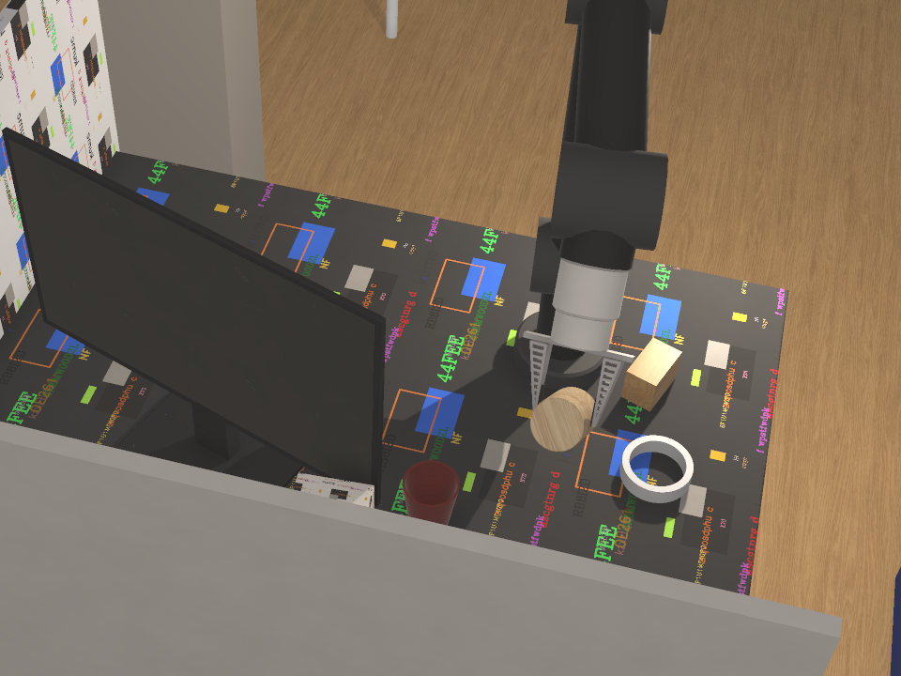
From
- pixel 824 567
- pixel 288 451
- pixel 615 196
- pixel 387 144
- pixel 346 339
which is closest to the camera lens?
pixel 615 196

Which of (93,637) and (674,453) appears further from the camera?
(674,453)

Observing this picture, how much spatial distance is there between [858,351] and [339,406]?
1.667 meters

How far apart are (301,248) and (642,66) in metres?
0.805

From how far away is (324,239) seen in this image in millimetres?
2276

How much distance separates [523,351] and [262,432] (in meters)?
0.423

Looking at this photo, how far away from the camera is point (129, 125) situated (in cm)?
299.5

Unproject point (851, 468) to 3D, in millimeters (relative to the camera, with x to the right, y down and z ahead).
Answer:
(769, 251, 2873)

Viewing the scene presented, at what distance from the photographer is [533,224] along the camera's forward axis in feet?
10.778

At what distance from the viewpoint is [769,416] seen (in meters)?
2.086

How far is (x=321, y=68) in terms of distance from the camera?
11.867 ft

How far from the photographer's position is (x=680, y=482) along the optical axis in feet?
6.466

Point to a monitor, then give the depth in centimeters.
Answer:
(204, 330), 178.1 centimeters

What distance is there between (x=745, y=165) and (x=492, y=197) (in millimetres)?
605

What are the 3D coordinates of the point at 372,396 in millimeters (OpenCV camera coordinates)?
(-87, 65, 1673)

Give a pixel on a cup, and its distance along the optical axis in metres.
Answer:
(431, 491), 1.933 metres

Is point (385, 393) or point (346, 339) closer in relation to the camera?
point (346, 339)

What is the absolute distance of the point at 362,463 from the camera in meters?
1.773

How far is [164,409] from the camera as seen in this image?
2026 millimetres
